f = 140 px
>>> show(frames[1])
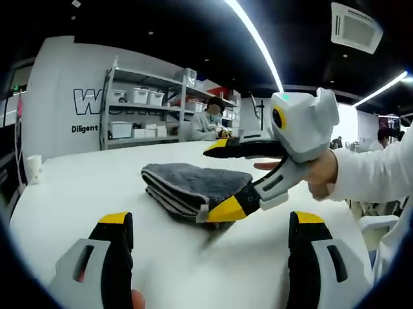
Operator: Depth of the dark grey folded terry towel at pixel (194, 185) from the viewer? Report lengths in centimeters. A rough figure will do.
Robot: 21 cm
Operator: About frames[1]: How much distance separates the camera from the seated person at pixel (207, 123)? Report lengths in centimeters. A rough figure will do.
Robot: 171 cm
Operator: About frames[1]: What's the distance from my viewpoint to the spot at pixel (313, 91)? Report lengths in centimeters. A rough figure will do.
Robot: 381 cm
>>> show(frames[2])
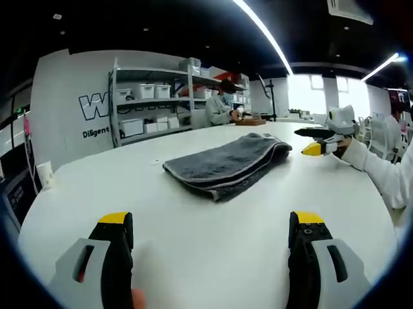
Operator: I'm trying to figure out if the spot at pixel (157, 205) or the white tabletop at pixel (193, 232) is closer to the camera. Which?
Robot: The white tabletop at pixel (193, 232)
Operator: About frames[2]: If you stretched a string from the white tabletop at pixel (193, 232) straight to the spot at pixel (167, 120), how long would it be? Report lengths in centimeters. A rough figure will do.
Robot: 271 cm
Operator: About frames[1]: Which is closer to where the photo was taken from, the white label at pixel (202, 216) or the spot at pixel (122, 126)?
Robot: The white label at pixel (202, 216)
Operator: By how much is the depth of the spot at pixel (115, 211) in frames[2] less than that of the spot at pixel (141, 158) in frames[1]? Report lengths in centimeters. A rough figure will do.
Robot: 43 cm
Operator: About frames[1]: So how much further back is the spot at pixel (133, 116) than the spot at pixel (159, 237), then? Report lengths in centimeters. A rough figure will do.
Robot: 227 cm
